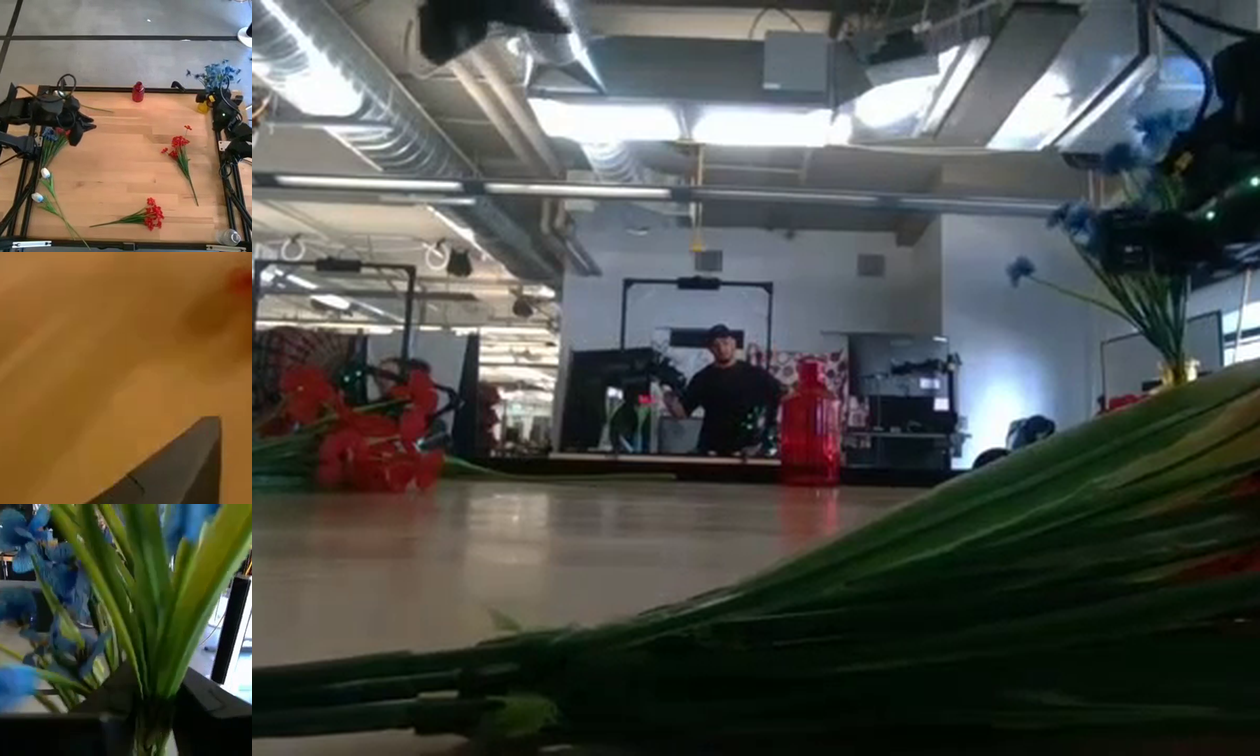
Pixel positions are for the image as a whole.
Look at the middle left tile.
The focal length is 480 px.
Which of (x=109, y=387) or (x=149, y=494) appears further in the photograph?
(x=109, y=387)

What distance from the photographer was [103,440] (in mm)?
420

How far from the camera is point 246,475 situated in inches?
16.80

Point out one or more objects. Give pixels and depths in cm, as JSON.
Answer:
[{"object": "wooden table", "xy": [52, 380], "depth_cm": 44.0}]

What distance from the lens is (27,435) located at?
0.41 metres

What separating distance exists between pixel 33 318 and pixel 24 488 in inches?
6.19

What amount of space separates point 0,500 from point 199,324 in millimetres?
247

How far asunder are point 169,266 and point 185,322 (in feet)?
0.25

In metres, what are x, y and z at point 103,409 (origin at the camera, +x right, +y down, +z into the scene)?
(-0.017, 0.027, 0.434)

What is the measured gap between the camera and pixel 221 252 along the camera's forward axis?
55.9 centimetres

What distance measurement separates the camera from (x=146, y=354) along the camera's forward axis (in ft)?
1.54

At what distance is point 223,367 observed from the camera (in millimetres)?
478

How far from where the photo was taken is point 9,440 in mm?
408

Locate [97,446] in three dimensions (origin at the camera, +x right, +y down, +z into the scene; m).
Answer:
(-0.021, 0.056, 0.417)

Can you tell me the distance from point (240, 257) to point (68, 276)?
0.681ft

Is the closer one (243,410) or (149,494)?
(149,494)

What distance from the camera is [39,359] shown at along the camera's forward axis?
448 mm

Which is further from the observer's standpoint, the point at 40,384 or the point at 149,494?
the point at 40,384
